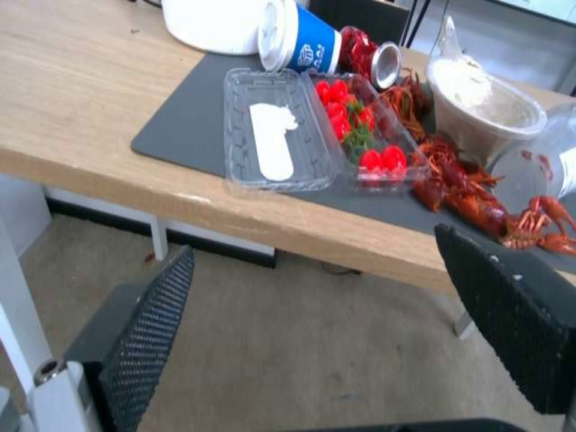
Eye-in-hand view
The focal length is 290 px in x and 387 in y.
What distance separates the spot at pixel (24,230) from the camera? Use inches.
39.8 inches.
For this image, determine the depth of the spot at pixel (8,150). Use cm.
23.3 centimeters.
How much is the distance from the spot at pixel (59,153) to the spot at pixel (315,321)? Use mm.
949 millimeters.
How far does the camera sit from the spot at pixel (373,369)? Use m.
1.016 meters.
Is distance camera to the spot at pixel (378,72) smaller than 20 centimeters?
Nope.
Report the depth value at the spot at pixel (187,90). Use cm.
35.8 centimeters.
